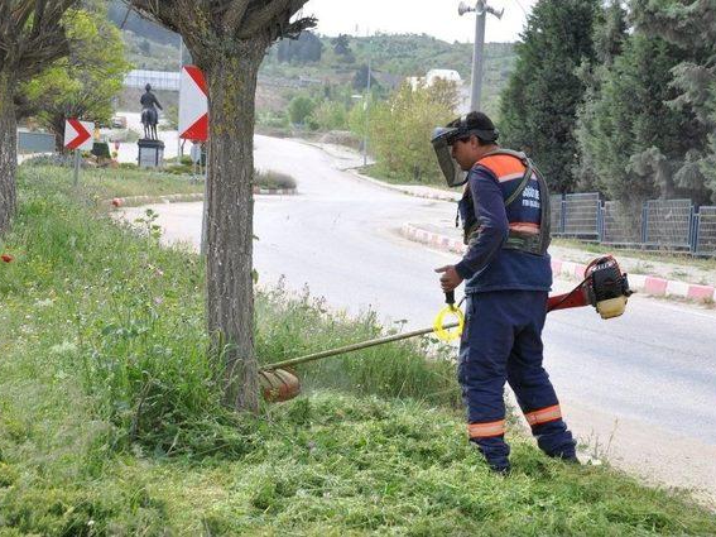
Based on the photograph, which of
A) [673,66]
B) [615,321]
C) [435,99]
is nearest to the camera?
[615,321]

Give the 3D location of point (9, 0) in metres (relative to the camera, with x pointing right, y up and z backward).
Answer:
(-3.77, 2.90, -11.65)

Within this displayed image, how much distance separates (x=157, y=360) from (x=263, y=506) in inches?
45.0

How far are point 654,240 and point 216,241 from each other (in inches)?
693

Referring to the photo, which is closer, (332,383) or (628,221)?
(332,383)

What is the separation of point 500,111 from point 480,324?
21758mm

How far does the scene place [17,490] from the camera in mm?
3540

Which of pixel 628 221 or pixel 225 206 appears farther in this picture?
pixel 628 221

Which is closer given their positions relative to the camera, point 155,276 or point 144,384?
point 144,384

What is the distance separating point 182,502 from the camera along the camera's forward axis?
154 inches

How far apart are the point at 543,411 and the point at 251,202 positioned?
171cm

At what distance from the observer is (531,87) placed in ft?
81.0

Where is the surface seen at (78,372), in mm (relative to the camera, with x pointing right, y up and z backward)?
(-1268, -471, -4893)

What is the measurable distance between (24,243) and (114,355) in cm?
567

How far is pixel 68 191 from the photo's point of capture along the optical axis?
63.4 ft

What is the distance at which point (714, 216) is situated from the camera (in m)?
19.3

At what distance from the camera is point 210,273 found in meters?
5.07

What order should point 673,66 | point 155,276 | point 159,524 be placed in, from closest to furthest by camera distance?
point 159,524 < point 155,276 < point 673,66

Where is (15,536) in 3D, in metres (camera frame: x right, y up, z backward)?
(-1.04, -0.82, -3.28)

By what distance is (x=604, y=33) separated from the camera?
890 inches

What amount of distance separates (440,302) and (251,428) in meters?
7.49

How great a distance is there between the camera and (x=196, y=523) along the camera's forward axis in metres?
3.66

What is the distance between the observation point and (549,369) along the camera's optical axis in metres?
8.73
